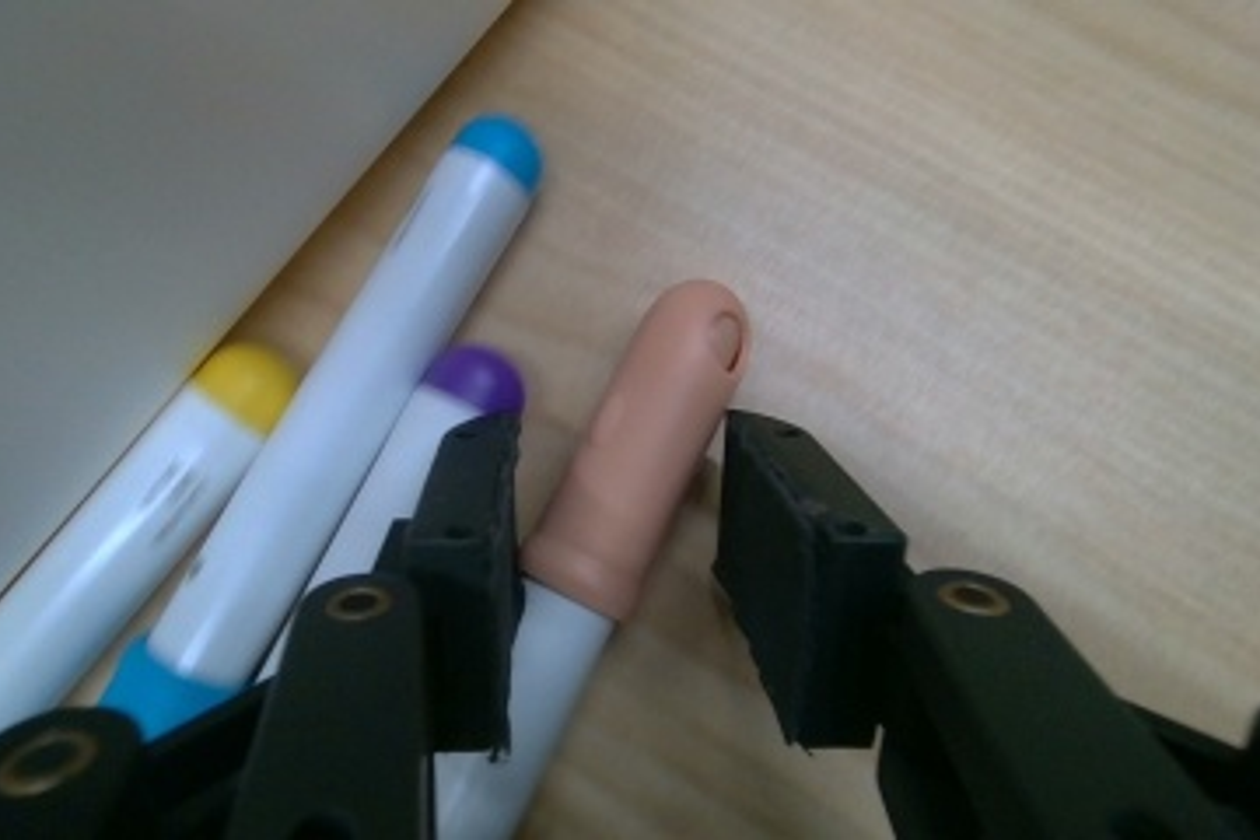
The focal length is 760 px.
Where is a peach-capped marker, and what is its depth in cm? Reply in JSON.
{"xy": [593, 544], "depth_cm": 10.1}
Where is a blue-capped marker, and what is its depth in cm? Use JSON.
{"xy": [190, 666], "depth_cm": 9.8}
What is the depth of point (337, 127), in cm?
10.2
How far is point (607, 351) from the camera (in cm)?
11.7
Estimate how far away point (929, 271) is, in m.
0.117
